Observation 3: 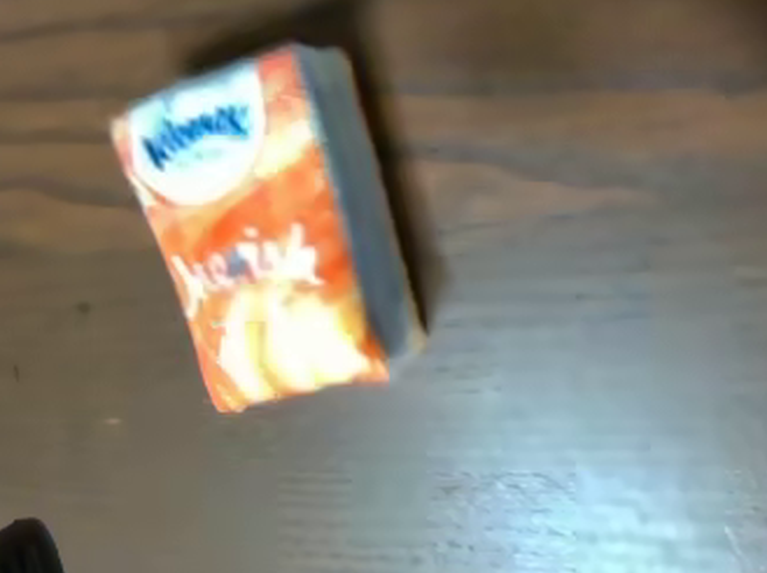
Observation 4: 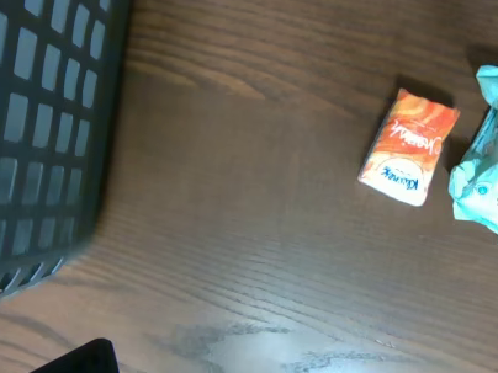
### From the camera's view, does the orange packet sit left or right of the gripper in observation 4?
right

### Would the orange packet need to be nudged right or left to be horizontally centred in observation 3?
right

